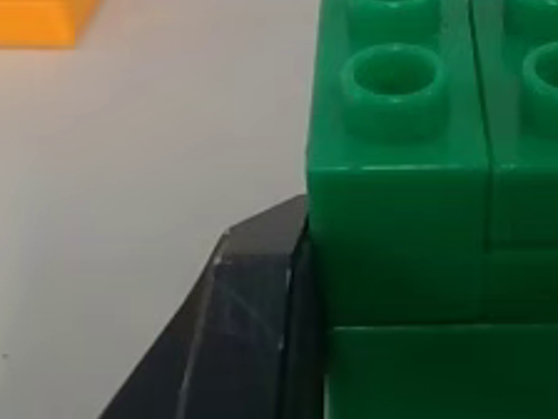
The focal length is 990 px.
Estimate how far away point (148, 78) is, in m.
0.161
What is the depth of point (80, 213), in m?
0.133
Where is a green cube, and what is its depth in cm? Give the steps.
Pixel: (397, 150)
Endpoints: (310, 143), (487, 143)
Size in the image = 487 - 310 = 177 px
Physical size ~ 1.5 cm
Distance from the camera = focal length * physical size / size in the image = 990 * 1.5 / 177 = 8.4 cm
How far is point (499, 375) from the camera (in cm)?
9.7
